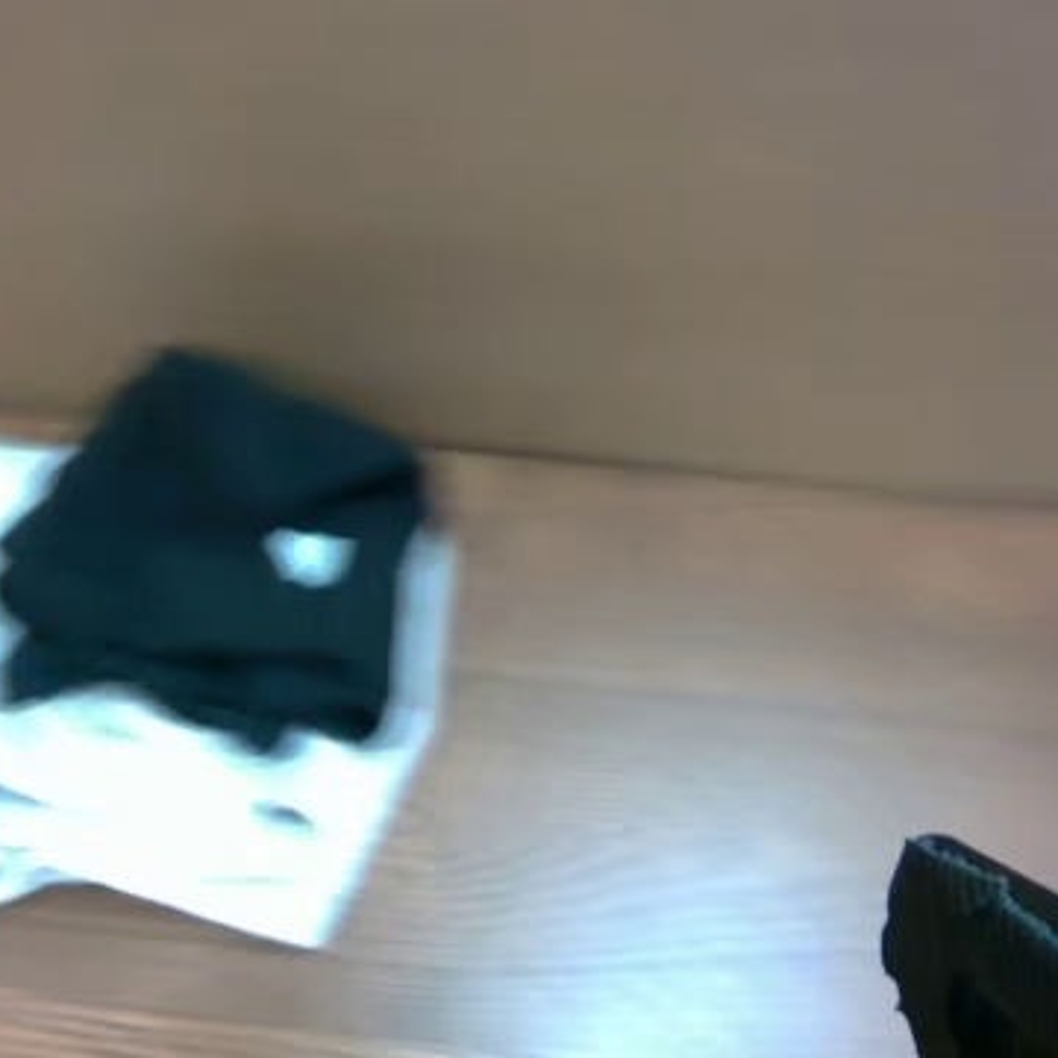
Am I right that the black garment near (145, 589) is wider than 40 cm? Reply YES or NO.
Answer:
NO.
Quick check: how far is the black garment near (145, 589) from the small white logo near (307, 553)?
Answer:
8.0 cm.
